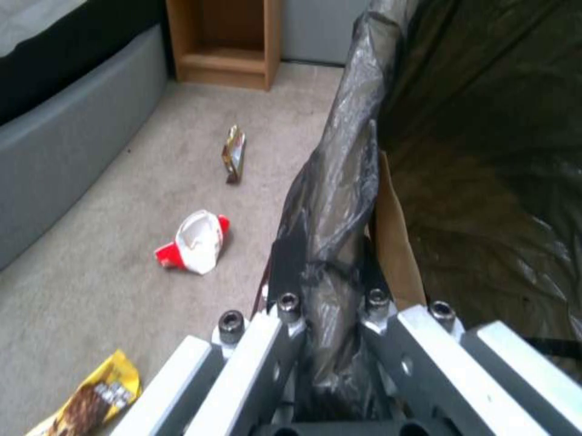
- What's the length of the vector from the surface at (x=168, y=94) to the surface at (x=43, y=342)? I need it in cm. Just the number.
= 82.5
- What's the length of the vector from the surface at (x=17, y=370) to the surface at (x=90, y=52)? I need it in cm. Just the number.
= 57.9
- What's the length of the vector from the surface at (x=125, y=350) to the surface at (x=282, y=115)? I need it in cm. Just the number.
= 80.8
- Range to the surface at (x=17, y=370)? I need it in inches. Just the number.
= 18.7
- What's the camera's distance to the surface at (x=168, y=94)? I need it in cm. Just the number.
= 114.5
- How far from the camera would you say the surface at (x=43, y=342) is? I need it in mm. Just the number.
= 508
